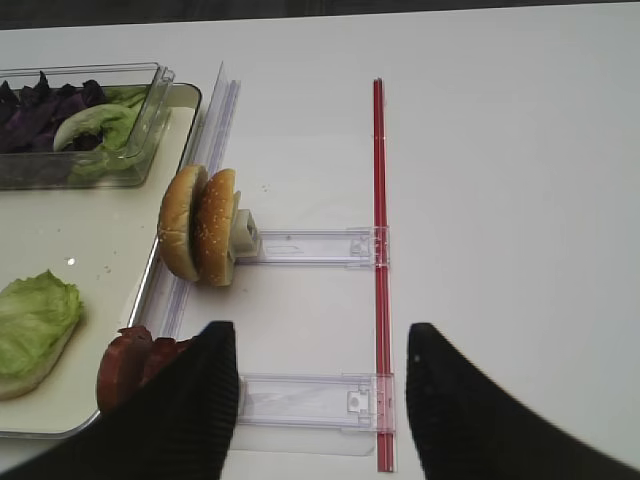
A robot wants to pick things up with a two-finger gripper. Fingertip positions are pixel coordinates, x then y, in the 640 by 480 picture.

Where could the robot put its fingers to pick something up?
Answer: [[151, 224], [257, 218]]

